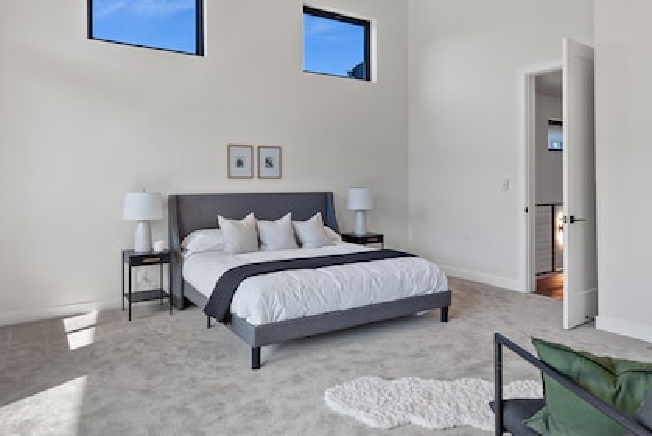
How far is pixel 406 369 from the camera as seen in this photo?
3331mm

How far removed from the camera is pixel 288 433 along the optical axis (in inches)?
99.5

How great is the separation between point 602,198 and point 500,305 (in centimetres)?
140

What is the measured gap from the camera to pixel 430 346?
148 inches

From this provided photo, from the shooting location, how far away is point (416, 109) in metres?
6.55

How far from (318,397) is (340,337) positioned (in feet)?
3.48

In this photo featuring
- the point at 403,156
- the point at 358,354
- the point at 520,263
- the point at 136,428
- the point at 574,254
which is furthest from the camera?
the point at 403,156

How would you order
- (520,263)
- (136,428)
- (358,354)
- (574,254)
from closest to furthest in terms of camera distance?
(136,428)
(358,354)
(574,254)
(520,263)

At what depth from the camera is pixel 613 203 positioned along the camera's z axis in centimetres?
418

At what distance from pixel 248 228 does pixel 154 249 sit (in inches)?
34.7

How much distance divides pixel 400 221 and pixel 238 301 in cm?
359

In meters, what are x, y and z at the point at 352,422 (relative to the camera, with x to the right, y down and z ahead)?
(0.13, 1.05, 2.63)

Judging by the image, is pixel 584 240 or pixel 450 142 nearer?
pixel 584 240

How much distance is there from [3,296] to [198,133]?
224 centimetres

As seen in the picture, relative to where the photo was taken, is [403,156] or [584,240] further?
[403,156]

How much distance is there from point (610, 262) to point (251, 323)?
3.04 m

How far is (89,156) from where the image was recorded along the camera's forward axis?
14.3 ft

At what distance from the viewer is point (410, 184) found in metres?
6.70

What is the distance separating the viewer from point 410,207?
673cm

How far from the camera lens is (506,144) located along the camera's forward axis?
5567mm

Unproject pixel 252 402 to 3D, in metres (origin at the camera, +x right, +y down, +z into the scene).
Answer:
(-0.42, 1.03, 2.85)

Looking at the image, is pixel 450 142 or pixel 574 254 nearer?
pixel 574 254

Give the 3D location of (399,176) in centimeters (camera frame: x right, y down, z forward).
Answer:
(98, -57, 662)
